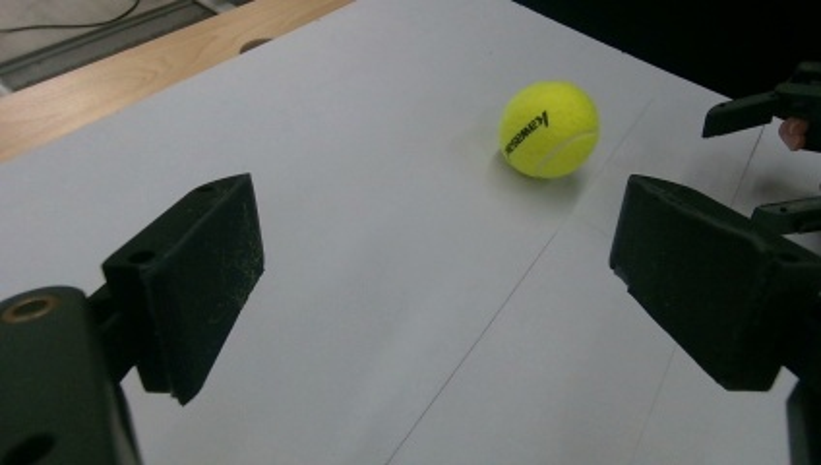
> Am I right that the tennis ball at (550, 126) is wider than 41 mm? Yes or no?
Yes.
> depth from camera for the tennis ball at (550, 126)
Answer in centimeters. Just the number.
26.4
